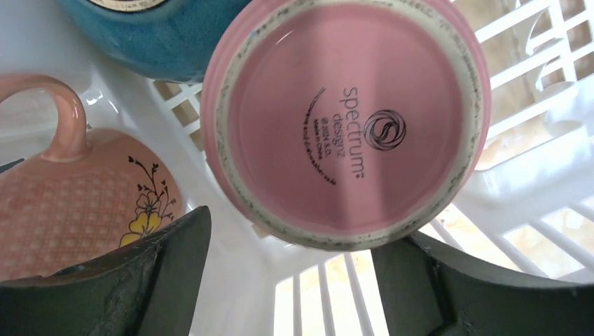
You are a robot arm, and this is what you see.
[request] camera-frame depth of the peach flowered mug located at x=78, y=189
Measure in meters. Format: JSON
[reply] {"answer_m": 0.133}
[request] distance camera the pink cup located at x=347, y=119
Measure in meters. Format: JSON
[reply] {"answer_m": 0.080}
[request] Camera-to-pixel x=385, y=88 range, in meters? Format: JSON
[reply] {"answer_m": 0.078}
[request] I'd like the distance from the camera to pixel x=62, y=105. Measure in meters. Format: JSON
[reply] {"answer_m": 0.139}
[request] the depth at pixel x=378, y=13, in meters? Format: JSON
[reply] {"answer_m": 0.071}
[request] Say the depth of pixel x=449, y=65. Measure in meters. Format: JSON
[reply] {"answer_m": 0.075}
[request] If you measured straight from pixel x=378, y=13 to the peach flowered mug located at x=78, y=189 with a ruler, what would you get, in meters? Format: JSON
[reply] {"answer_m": 0.140}
